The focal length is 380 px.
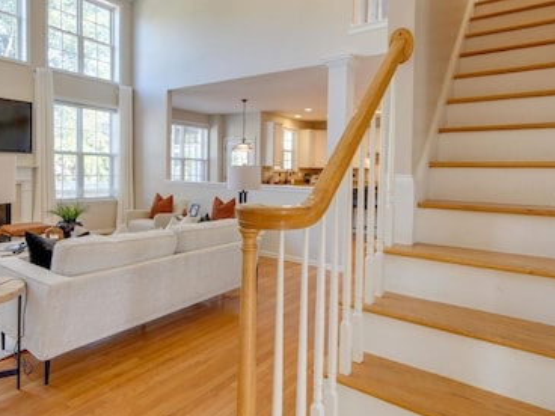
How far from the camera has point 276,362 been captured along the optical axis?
1.03 m

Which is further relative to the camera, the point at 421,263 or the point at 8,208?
the point at 8,208

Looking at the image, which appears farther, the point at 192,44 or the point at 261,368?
the point at 192,44

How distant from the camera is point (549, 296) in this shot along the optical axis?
1.44m

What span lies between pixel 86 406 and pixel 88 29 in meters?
6.81

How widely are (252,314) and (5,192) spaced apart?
1.73 meters

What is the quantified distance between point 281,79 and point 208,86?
1336 millimetres

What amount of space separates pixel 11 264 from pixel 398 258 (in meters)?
2.38

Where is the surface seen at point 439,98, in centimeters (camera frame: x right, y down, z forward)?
(88, -62, 222)

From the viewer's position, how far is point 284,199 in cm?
541

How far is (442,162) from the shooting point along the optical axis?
211cm

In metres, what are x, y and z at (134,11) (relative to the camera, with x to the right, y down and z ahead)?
(-2.86, -3.93, 7.06)

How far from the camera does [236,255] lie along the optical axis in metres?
3.52

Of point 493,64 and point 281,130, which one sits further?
point 281,130

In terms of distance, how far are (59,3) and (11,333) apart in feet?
20.1

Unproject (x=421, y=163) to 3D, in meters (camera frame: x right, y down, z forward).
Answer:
(0.68, -0.23, 1.94)

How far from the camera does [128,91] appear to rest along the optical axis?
701 cm

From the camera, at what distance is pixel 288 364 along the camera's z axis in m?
2.55

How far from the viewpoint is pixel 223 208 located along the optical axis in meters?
4.89

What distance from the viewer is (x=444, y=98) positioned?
2.29m

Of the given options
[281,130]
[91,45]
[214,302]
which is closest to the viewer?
[214,302]

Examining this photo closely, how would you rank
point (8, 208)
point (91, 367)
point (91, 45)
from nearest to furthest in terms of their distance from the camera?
point (91, 367) < point (8, 208) < point (91, 45)

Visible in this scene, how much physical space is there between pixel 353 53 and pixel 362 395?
4.09 metres
